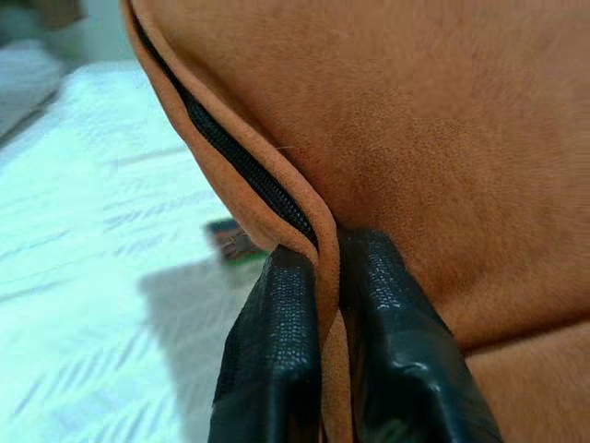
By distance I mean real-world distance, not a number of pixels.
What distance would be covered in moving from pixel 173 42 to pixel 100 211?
509mm

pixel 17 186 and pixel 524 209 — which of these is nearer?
pixel 524 209

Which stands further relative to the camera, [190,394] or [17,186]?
[17,186]

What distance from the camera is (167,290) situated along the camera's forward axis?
44.5 cm

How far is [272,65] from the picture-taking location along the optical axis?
0.103m

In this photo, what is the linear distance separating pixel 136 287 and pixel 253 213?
40.5cm

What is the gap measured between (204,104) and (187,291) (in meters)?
0.379

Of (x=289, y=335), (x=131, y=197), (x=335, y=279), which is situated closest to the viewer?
(x=289, y=335)

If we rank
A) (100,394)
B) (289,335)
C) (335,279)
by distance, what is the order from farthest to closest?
(100,394)
(335,279)
(289,335)

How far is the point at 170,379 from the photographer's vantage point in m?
0.366

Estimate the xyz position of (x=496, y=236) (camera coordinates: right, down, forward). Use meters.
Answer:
(0.049, 0.004, 0.092)

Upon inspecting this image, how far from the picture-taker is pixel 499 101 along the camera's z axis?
0.097m

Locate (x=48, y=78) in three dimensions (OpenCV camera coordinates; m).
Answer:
(-0.558, -0.318, 0.828)

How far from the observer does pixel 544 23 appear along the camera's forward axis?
10.1cm

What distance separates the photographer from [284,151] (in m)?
0.100

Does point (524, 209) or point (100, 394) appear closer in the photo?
point (524, 209)

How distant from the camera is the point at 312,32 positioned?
10.1 centimetres

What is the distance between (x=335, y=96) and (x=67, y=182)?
0.634m

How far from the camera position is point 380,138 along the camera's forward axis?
0.313 feet

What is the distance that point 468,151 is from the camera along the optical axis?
0.308 ft

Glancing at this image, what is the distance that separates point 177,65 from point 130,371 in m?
0.352

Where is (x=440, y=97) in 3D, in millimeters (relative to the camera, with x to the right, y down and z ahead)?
(37, -32, 95)

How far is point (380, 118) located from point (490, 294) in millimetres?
52
